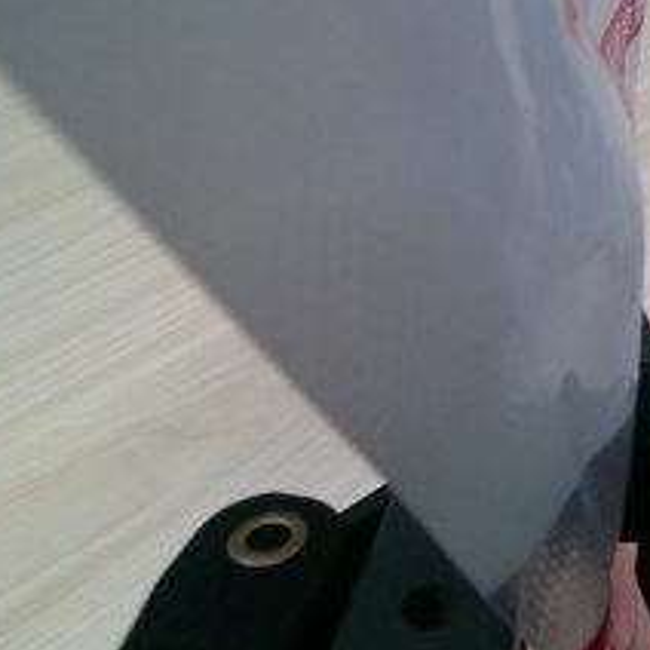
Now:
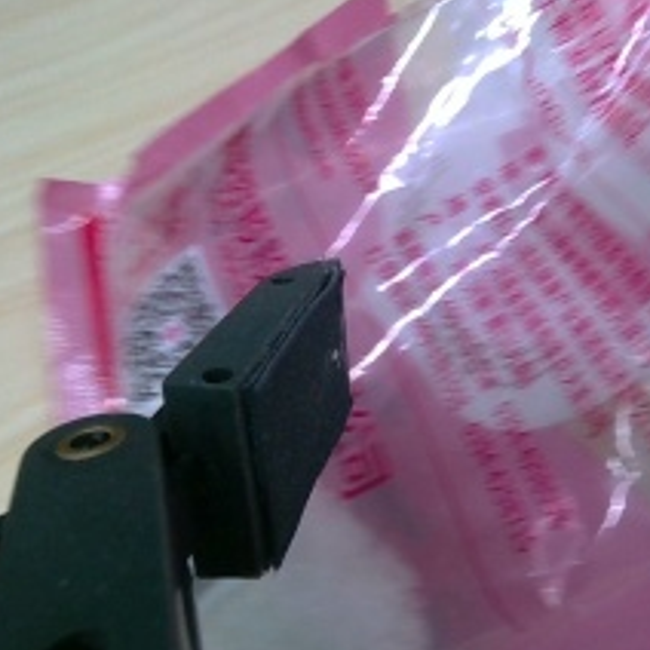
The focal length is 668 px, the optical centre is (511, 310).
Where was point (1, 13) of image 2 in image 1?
out of view
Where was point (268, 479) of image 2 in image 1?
on the gripper
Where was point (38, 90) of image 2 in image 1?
out of view
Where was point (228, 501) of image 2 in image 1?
on the gripper
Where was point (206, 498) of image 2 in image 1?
on the gripper
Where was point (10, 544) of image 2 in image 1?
on the gripper
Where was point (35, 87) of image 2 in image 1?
out of view
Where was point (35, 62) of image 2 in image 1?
out of view
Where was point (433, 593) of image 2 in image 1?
out of view
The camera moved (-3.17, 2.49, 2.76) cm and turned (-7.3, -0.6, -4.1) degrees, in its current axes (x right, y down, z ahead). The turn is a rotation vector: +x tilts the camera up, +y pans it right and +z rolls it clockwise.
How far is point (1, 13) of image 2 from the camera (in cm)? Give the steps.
Match in image 1: out of view, so can't triangulate
Depth by eye ~ 24.4 cm
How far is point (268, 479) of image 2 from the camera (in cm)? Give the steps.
Match in image 1: it moves with the camera, so can't triangulate
Depth by eye ~ 7.0 cm
